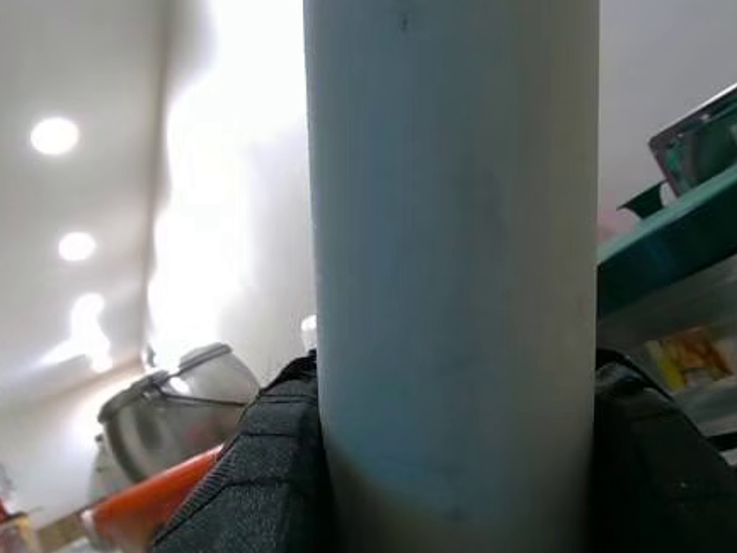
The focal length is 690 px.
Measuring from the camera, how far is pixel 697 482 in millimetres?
66

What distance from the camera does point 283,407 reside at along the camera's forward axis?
0.08 m

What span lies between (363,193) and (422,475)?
2.9cm

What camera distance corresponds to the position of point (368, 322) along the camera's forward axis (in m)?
0.07

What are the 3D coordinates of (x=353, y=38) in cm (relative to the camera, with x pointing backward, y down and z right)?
(-6.7, -2.3, -0.2)

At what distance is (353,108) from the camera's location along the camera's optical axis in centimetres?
6.8

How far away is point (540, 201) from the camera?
0.07 meters

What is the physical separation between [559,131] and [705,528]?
0.129 feet

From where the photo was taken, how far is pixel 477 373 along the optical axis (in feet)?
0.22

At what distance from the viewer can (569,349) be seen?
0.07m

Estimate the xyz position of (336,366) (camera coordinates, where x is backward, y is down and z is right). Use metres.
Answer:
(-0.073, 0.010, -0.004)

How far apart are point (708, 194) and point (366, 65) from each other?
0.47 metres

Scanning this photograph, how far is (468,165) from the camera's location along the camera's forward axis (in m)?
0.07

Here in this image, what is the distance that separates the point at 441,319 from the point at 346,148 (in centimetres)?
1.9

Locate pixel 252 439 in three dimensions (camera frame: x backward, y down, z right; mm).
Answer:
(-76, 18, -13)

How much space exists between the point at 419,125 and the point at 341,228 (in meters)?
0.01

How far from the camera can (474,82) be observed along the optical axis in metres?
0.06
